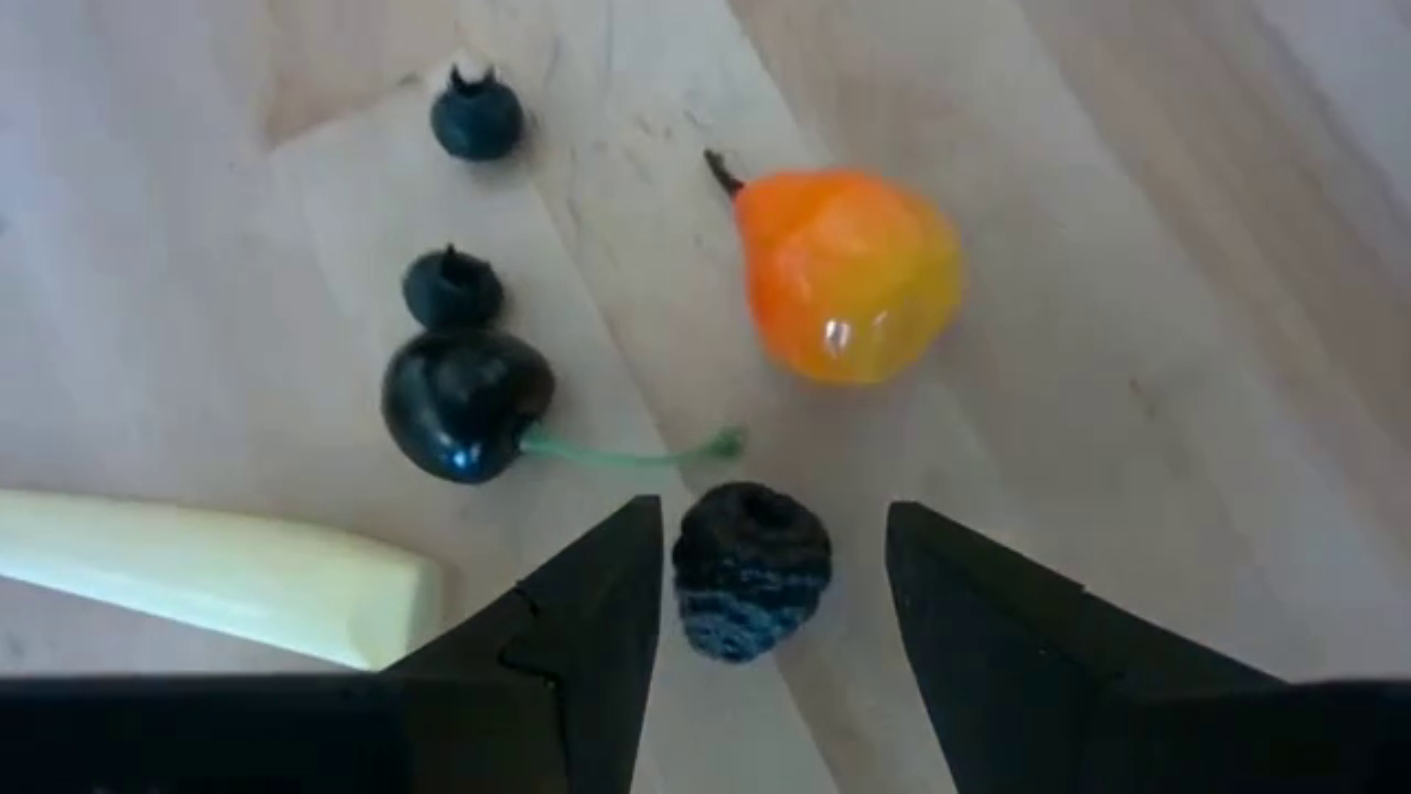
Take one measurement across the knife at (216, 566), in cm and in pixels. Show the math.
Physical size ~ 1.8 cm
Edge pixels: (201, 626), (230, 513)
Size in pixels = sqrt((230 - 201)**2 + (626 - 513)**2) = 117 px
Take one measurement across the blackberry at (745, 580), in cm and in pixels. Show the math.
Physical size ~ 2.6 cm
Edge pixels: (720, 658), (775, 493)
Size in pixels = sqrt((775 - 720)**2 + (658 - 493)**2) = 174 px
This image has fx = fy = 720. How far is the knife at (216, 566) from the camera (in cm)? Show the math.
Depth = focal length * physical size / size in pixels = 720 * 1.8 / 117 = 11.1 cm
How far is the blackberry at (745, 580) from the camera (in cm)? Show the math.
Depth = focal length * physical size / size in pixels = 720 * 2.6 / 174 = 10.8 cm
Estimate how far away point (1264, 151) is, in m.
0.117
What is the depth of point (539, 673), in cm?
5.8
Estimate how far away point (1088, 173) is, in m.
0.119
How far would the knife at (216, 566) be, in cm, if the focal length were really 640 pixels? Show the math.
Depth = focal length * physical size / size in pixels = 640 * 1.8 / 117 = 9.8 cm
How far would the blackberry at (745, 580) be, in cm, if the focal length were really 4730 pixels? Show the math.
Depth = focal length * physical size / size in pixels = 4730 * 2.6 / 174 = 70.7 cm
